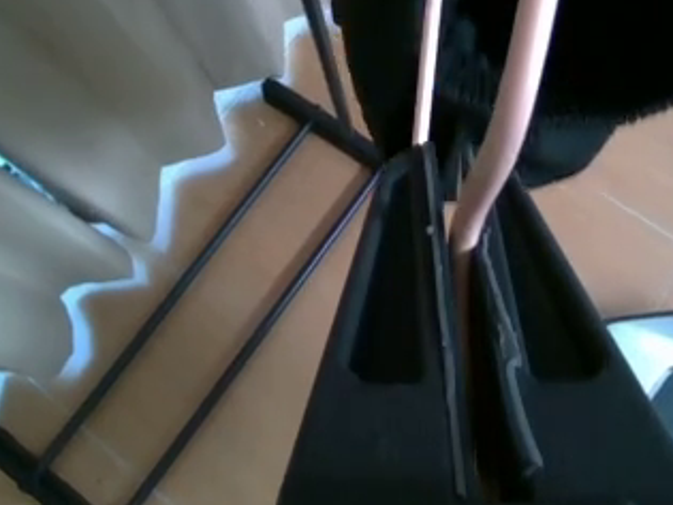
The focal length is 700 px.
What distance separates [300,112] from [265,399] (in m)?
0.52

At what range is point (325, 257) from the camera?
4.041ft

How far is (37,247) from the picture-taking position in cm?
106.5

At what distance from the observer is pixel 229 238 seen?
127.5 centimetres

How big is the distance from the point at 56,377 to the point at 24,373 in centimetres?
8.3

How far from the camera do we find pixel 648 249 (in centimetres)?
114.4

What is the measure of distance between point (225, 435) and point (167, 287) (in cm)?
28.0

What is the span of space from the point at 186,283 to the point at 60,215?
0.947 ft

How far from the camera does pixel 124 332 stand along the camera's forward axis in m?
1.25

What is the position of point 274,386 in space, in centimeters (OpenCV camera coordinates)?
(-10.0, 22.1, 118.2)

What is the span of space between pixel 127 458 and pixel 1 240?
1.358 feet

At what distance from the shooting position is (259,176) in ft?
4.25

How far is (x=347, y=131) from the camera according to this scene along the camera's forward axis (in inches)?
49.49

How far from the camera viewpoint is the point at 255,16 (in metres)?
1.14

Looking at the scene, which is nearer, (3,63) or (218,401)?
(3,63)

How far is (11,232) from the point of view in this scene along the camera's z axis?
3.288 feet

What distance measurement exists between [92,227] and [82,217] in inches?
1.26

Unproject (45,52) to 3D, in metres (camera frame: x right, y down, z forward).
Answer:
(-0.372, -0.258, 0.907)

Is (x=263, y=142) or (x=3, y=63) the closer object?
(x=3, y=63)

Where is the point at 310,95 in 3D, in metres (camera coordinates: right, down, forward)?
(-0.047, -0.303, 1.329)

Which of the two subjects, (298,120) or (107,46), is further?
(298,120)
